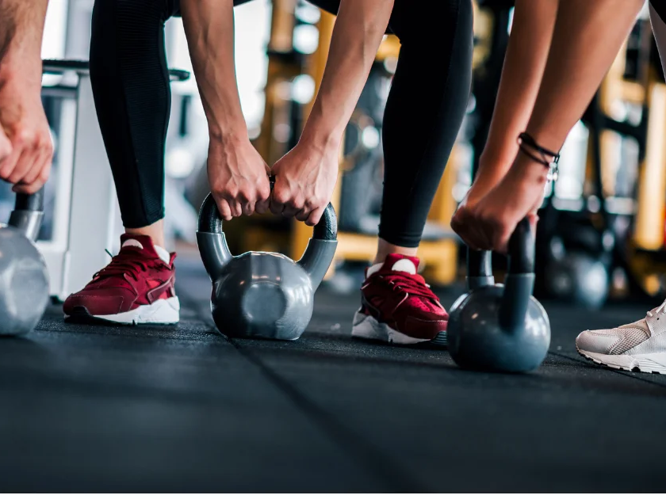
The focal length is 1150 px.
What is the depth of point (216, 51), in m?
1.850
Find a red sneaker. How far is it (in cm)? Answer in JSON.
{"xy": [130, 287], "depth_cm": 200.0}
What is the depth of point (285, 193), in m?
1.816
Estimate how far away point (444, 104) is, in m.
2.060
